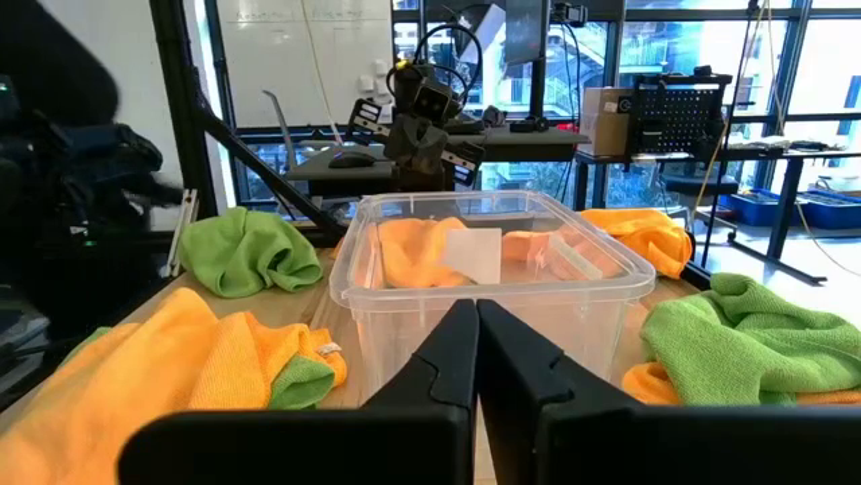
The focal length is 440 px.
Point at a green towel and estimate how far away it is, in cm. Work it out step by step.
Position in the image: (246, 253)
Endpoints: (181, 259), (309, 243)
Span in pixels = √((309 − 181)² + (259 − 243)²) = 129 px
Physical span ≈ 18.2 cm
Distance = focal length × physical span / span in pixels = 440 × 18.2 / 129 = 62.1 cm
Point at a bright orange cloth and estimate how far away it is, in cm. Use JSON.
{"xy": [647, 383], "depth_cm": 34.0}
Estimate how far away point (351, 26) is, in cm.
312.2
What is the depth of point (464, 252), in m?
0.464
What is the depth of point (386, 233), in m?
0.468
